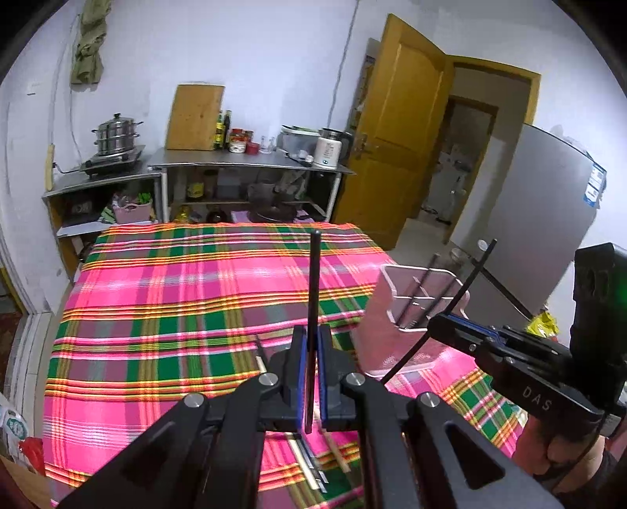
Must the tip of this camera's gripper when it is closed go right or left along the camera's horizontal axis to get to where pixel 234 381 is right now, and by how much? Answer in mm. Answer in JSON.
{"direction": "left", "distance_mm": 97}

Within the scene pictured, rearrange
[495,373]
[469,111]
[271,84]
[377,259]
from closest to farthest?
[495,373], [377,259], [271,84], [469,111]

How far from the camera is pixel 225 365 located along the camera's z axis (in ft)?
0.970

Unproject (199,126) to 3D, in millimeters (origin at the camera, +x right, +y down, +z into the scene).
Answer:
(-667, -864, 1168)

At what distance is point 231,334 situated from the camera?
1.104 feet

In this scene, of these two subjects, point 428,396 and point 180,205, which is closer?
point 428,396

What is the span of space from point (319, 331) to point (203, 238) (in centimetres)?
49.1

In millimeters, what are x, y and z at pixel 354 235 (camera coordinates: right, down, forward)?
(132, -97, 697)

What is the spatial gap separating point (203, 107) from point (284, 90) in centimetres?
54.9

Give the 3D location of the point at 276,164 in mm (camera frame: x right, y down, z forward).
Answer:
(-176, -555, 1186)

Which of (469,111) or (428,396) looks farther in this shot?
(469,111)

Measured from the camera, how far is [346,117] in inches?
62.34

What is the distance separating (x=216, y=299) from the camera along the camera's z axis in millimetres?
378

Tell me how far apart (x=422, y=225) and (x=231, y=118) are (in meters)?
2.845

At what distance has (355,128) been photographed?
1441 mm

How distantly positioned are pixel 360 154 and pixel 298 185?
481mm

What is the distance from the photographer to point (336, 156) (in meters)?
1.291

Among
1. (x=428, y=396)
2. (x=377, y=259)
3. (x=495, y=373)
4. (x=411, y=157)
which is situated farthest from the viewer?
(x=411, y=157)

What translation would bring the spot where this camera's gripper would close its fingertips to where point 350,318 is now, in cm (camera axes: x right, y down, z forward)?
(7.2, 5.4, 28.9)

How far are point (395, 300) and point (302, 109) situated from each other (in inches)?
63.83

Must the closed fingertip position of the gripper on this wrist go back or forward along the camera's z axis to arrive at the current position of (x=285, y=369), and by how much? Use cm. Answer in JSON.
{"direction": "back", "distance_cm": 4.6}

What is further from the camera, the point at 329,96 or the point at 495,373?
the point at 329,96

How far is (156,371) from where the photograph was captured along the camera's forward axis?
0.252m

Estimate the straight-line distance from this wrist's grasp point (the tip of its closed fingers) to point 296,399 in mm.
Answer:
59

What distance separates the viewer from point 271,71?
1.169 metres

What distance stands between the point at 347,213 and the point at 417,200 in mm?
1966

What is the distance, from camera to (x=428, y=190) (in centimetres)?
321.7
